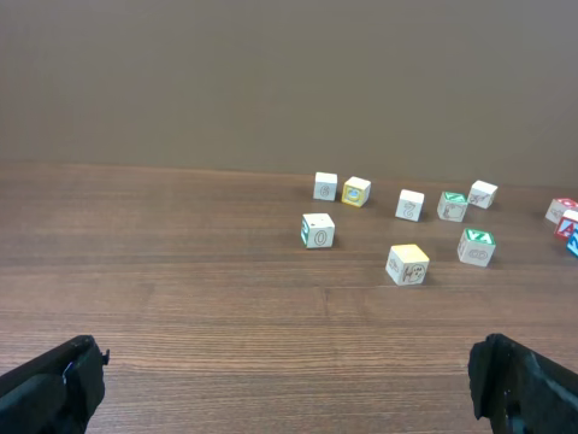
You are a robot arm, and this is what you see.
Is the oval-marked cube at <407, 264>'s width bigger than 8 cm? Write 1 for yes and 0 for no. 0
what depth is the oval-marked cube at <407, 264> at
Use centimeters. 39.3
